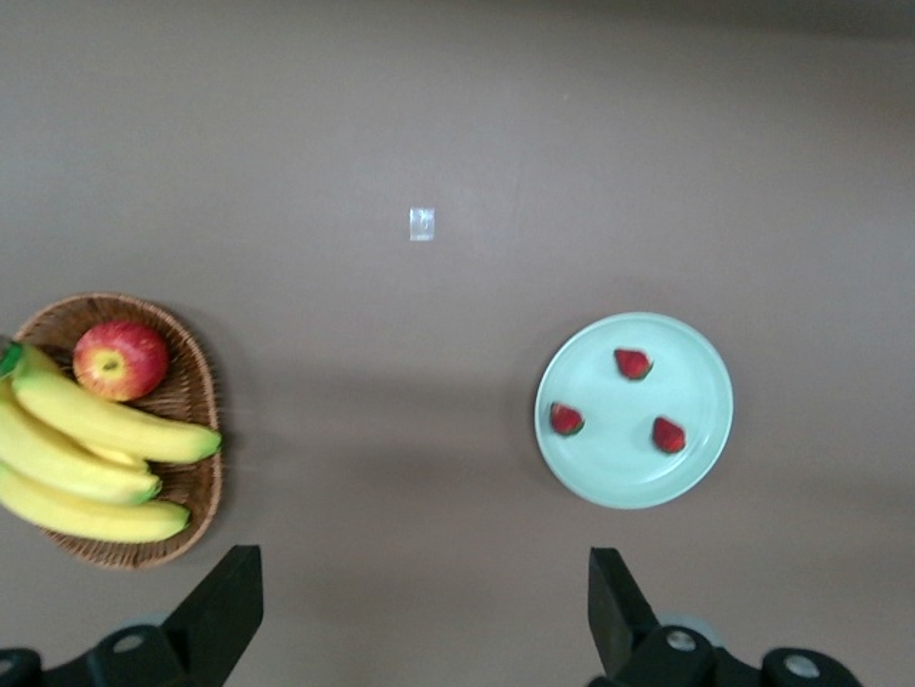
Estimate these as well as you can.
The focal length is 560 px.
Find the depth of the mint-green plate at (611,464). (Unit: metres)
Approx. 0.569 meters.

What vertical offset, in the gripper frame, lies between the small red strawberry at (634,364) and the gripper's approach axis (metres)?
Up: 0.016 meters.

Is the target, the mint-green plate at (611,464), left or right of where the fingers are?
Right.

You're trying to reach the small red strawberry at (634,364). Move left or right?
Right.

